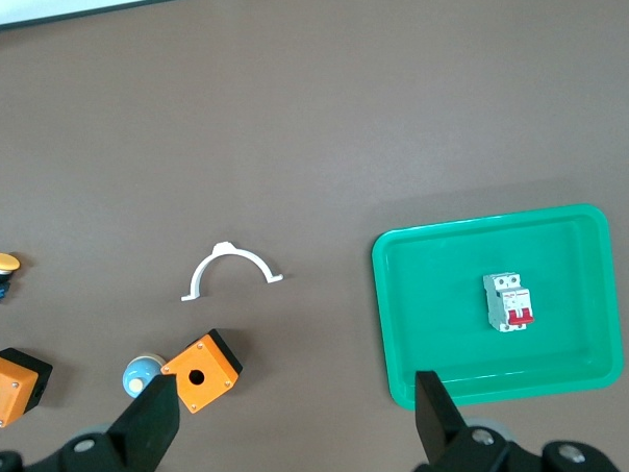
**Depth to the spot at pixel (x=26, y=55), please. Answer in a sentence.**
The camera depth at the spot at pixel (x=26, y=55) is 0.606 m.

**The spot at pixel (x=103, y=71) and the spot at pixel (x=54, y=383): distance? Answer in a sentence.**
The direct distance between the spot at pixel (x=103, y=71) and the spot at pixel (x=54, y=383) works out to 0.487 m.

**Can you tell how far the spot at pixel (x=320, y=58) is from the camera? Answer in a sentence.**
The spot at pixel (x=320, y=58) lies at roughly 0.584 m from the camera.

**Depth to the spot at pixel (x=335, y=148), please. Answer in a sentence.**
The camera sees the spot at pixel (x=335, y=148) at a depth of 0.590 m.

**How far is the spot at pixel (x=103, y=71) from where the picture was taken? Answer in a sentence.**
The spot at pixel (x=103, y=71) is at a depth of 0.602 m.

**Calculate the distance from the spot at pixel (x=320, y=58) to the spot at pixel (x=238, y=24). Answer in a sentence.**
From the spot at pixel (x=320, y=58) to the spot at pixel (x=238, y=24) it is 0.130 m.

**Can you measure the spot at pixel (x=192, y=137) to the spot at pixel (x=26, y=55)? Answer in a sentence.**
A string stretched from the spot at pixel (x=192, y=137) to the spot at pixel (x=26, y=55) would measure 0.279 m.

